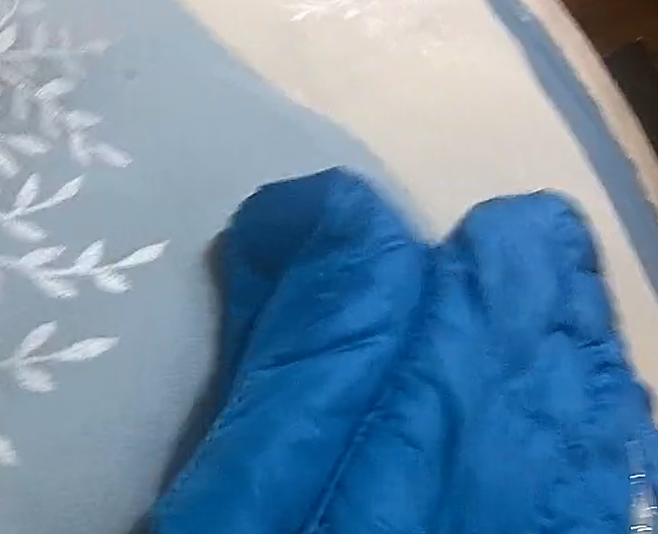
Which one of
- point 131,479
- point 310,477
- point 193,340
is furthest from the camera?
point 193,340

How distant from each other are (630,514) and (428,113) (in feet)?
0.725

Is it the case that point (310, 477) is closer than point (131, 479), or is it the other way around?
point (310, 477)

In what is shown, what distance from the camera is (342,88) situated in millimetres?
265

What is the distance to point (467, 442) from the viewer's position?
4.98 inches

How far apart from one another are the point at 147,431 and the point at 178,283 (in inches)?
1.85

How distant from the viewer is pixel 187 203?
0.183m

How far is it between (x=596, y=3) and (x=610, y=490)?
222.0 centimetres

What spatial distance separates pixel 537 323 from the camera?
170mm

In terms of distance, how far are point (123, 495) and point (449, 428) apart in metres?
0.078

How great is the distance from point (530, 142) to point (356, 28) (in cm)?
17.6

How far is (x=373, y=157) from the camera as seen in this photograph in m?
0.251

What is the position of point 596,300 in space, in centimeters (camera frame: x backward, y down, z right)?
(-20.8, 0.9, 10.3)

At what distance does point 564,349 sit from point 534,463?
0.051 m

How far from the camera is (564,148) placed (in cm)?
47.8

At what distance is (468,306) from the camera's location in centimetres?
15.2

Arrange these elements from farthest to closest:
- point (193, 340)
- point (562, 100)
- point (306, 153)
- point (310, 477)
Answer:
1. point (562, 100)
2. point (306, 153)
3. point (193, 340)
4. point (310, 477)

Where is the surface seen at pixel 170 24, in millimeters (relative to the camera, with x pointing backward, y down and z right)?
(-215, -101, -61)

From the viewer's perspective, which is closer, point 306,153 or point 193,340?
point 193,340

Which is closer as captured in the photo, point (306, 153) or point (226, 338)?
point (226, 338)

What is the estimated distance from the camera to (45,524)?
10.9 cm

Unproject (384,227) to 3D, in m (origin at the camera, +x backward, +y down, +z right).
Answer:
(-0.149, -0.010, 0.014)

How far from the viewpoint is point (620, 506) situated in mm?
164
